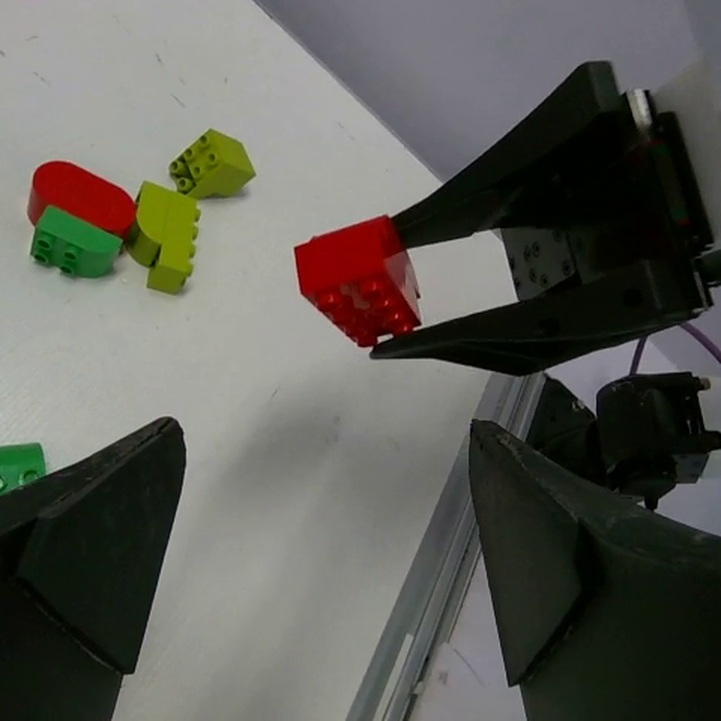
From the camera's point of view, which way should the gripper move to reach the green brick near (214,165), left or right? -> left
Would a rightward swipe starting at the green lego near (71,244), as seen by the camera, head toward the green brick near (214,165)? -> yes
